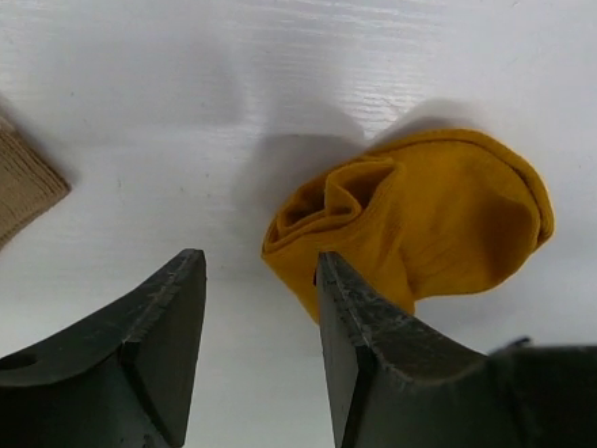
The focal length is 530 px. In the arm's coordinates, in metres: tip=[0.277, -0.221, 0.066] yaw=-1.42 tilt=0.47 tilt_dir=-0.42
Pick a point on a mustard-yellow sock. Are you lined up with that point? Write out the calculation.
Mustard-yellow sock: at (437, 213)
Spot straight below the gripper: (223, 175)
Error right in the picture ≈ 0.085 m
Error up in the picture ≈ -0.023 m
Picture right, in the arm's axes = (cos(yaw), sin(yaw)) = (cos(-1.42), sin(-1.42)) = (0.150, -0.989)
Picture up, in the arm's axes = (-sin(yaw), cos(yaw)) = (0.989, 0.150)
Move = error right × picture right + error up × picture up = 0.085 × (0.150, -0.989) + (-0.023) × (0.989, 0.150) = (-0.010, -0.088) m
Target = tip + move = (0.277, -0.221) + (-0.010, -0.088) = (0.267, -0.309) m
Distance to move = √((-0.010)² + (-0.088)²) = 0.089 m
Lined up (within 0.02 m)? 0.089 ≥ 0.02, so no
